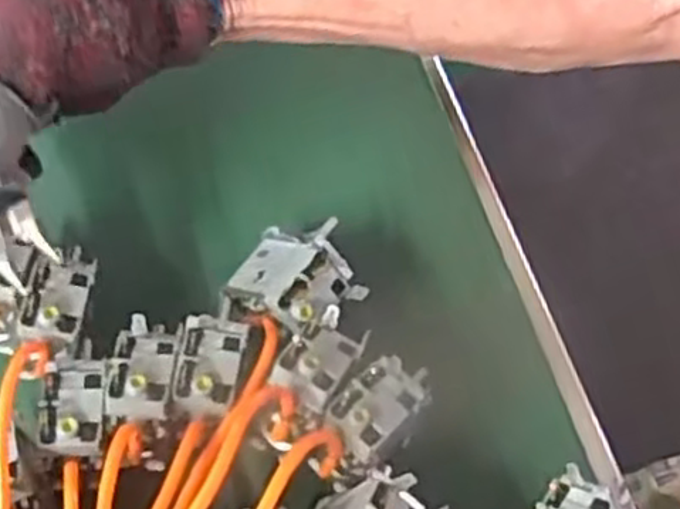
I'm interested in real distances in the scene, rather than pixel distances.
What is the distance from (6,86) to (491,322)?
22.5 cm

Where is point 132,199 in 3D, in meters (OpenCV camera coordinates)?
(-0.096, -0.025, 0.419)

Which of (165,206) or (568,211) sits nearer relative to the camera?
(165,206)

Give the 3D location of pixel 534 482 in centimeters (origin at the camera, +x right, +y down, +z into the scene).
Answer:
(7.8, 9.2, 37.5)

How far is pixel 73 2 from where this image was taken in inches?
12.44

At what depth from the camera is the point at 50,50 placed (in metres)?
0.311

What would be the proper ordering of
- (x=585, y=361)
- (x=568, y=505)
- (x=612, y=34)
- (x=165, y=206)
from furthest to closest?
(x=585, y=361)
(x=165, y=206)
(x=612, y=34)
(x=568, y=505)

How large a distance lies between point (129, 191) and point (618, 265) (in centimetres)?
92.1

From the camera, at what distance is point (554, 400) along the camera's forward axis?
391 millimetres

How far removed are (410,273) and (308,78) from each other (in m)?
0.102

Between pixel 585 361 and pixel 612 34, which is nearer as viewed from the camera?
pixel 612 34

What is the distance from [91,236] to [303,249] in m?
0.110

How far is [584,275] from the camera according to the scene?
1216 millimetres

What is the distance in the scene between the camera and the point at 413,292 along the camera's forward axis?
1.361 feet

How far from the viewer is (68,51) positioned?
316 mm

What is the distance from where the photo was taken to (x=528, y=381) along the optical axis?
0.396m

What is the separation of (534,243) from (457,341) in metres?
0.842

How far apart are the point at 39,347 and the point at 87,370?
2.0 centimetres

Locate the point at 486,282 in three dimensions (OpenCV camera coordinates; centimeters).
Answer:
(6.5, 1.2, 41.1)

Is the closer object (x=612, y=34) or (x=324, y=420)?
(x=324, y=420)

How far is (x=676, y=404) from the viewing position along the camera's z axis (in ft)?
3.850

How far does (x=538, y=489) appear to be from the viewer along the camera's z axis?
0.372 metres

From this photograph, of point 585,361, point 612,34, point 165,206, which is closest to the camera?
point 612,34
